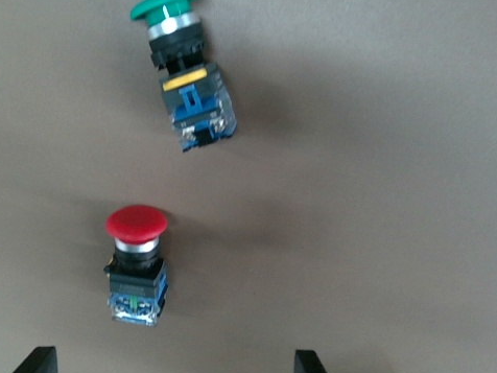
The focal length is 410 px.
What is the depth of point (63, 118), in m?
0.260
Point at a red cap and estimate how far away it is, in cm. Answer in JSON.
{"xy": [133, 224], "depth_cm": 25.5}
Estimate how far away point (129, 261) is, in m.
0.261
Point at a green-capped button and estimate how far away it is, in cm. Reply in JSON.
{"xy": [172, 2], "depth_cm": 19.6}
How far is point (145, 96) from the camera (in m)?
0.246
